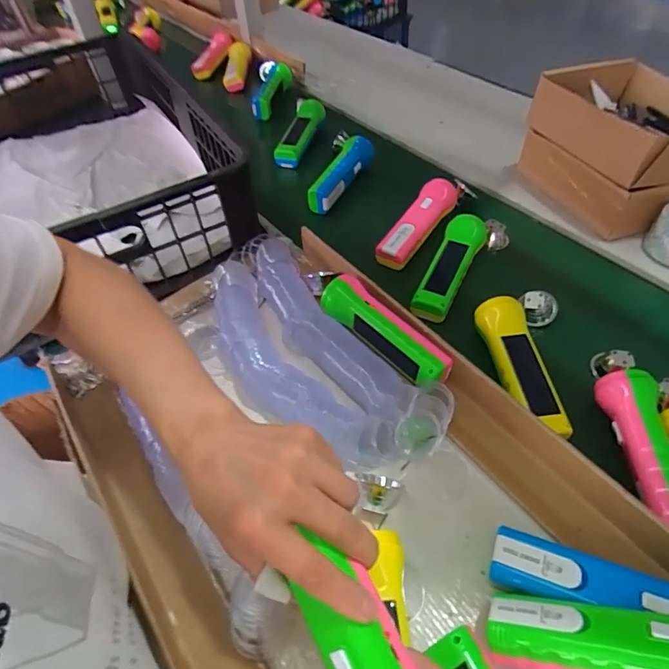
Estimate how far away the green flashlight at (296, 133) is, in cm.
82.2
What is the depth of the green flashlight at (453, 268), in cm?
55.9
